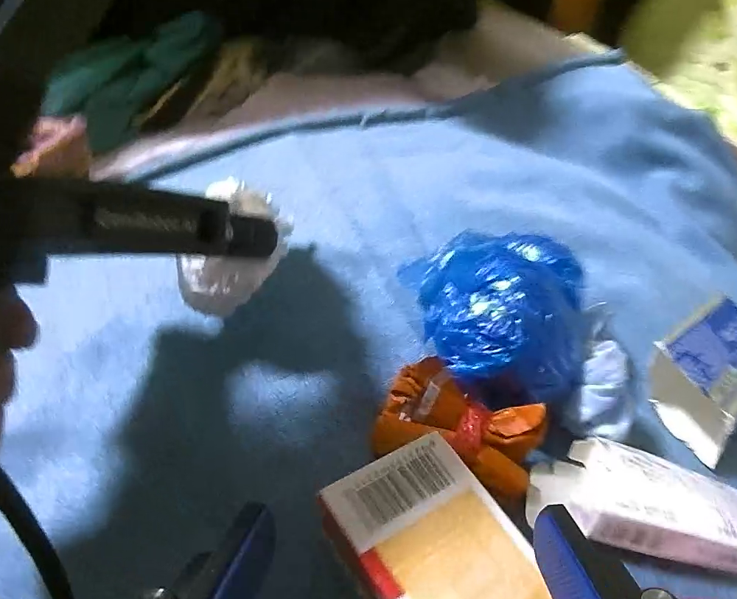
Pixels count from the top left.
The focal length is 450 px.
**Question:** If I'm looking through this camera, how far away is the point at <709, 289>?
1: 29 cm
2: 41 cm
**Answer:** 1

**Question:** In three-dimensional space, how far apart are the point at <709, 289> and the point at <102, 279>?
1: 157 cm
2: 82 cm
3: 299 cm
4: 43 cm
**Answer:** 4

**Question:** What is the depth value of the point at <690, 343>?
1: 10 cm
2: 5 cm
3: 36 cm
4: 19 cm
**Answer:** 4

